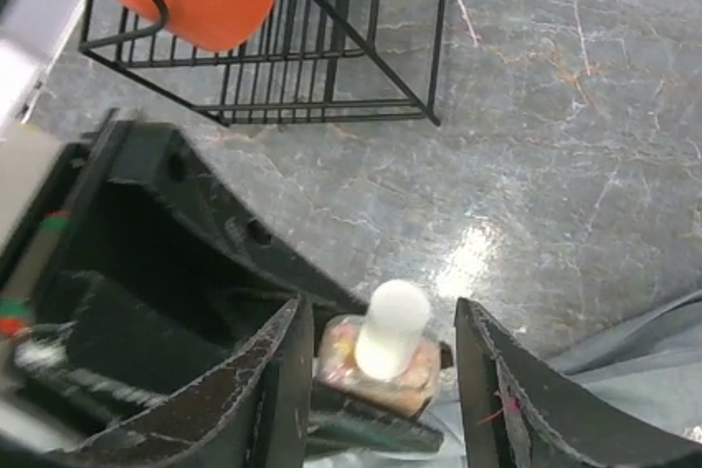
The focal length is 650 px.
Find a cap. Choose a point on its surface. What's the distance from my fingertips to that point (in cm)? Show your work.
Where the fingertips would meet: at (384, 315), depth ≈ 14.9 cm
Cap: at (397, 319), depth ≈ 16.5 cm
Forward = object depth - fingertip depth = 16.5 - 14.9 = 1.6 cm
Right of the fingertips ≈ 0.3 cm
Down from the fingertips ≈ 0.3 cm
Distance = sqrt(forward^2 + right^2 + down^2) = sqrt(1.6^2 + 0.3^2 + 0.3^2) = 1.7 cm
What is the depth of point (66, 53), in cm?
65.7
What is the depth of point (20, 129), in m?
0.154
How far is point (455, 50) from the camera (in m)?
0.505
